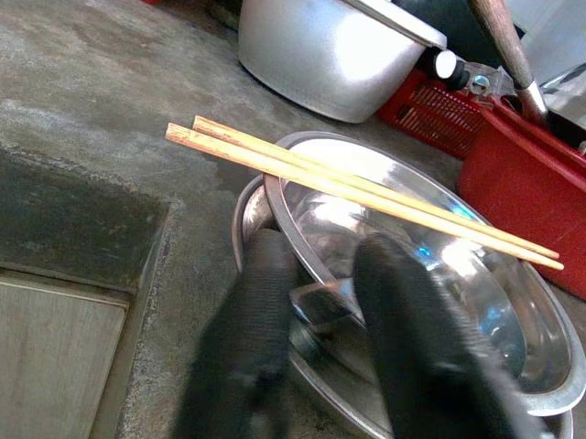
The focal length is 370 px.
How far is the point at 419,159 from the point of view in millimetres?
470

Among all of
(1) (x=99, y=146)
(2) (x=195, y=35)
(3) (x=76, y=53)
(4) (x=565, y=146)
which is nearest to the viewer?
(1) (x=99, y=146)

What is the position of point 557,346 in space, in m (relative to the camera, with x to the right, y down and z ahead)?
(0.118, 0.058, 0.166)

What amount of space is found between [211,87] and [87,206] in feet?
0.610

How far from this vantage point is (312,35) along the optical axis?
0.346 metres

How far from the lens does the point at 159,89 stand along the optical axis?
28.0cm

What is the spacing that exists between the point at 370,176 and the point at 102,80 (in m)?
0.189

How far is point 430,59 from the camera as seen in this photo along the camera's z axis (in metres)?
0.418

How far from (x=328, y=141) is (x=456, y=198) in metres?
0.090

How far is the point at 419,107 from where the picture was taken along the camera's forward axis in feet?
1.701

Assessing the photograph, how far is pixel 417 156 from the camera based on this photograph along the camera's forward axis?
18.55 inches

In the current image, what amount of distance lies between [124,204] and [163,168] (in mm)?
31

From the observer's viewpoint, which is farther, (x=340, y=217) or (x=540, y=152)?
(x=540, y=152)

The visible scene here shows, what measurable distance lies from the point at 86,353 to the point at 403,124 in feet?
1.533

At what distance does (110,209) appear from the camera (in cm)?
18.8

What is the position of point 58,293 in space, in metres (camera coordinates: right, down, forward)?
(-0.142, 0.046, 0.225)

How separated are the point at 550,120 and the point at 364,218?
0.728ft

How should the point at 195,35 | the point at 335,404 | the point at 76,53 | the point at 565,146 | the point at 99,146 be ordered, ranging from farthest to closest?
the point at 195,35 → the point at 565,146 → the point at 76,53 → the point at 99,146 → the point at 335,404

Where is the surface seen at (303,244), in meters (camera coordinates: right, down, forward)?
(0.004, 0.009, 0.126)

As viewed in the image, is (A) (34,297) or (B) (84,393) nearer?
(A) (34,297)

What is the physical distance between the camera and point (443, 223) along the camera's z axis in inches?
7.22

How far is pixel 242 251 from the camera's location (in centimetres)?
14.1

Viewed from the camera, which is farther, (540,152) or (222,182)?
(540,152)
